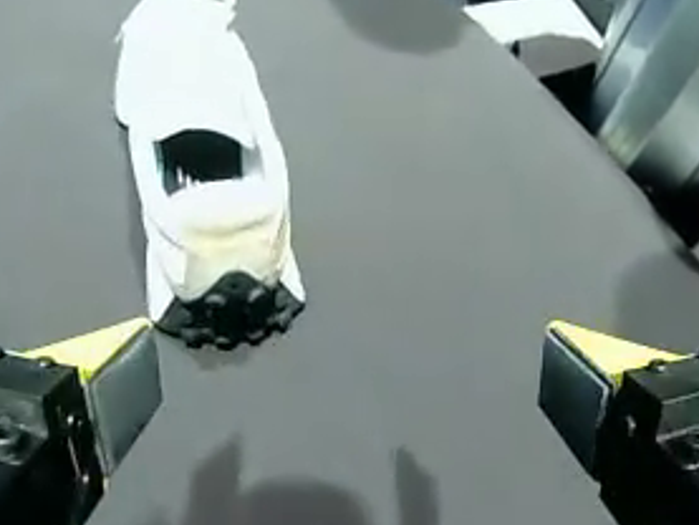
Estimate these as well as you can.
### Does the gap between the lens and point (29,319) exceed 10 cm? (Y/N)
Y

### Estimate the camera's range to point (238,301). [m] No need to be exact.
0.25 m

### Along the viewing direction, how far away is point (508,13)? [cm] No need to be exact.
95 cm

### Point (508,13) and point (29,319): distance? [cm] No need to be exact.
99 cm

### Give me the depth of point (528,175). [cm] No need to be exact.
42 cm

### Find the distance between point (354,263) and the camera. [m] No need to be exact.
0.35 m

